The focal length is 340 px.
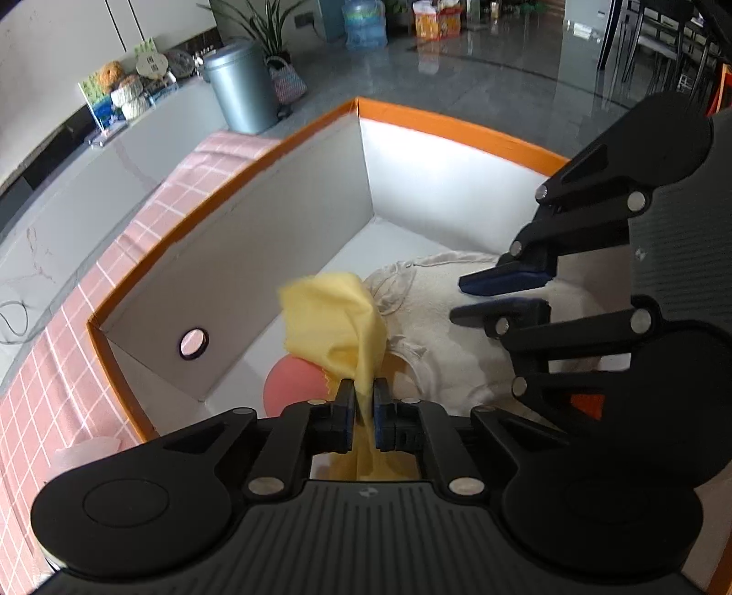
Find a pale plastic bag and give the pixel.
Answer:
(86, 453)

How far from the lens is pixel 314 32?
5.345 ft

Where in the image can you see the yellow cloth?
(333,316)

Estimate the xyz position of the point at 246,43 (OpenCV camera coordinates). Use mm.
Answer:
(-489, -1050, 987)

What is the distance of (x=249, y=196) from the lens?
190 millimetres

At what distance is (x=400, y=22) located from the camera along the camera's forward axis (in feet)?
5.96

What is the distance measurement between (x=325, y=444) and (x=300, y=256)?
17.8 centimetres

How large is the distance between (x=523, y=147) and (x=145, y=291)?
0.732 ft

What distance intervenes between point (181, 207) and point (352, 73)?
167.5 cm

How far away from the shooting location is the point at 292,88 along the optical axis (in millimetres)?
1350

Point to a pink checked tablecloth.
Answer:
(59, 366)

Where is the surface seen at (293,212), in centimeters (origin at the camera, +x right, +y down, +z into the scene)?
(-5.1, -6.5, 22.3)

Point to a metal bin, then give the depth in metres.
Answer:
[242, 87], 1.081 metres

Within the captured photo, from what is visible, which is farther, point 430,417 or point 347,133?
point 347,133

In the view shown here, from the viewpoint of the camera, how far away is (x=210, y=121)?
123.0 centimetres

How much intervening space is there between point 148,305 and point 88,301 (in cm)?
20.5

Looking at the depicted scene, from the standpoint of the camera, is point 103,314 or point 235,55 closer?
point 103,314

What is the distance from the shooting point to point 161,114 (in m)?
1.02

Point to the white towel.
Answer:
(444,322)

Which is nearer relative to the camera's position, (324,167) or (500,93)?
(324,167)

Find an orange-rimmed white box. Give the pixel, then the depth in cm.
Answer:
[228, 206], 18.2 cm

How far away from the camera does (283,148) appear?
0.629ft

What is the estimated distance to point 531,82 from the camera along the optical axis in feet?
4.43
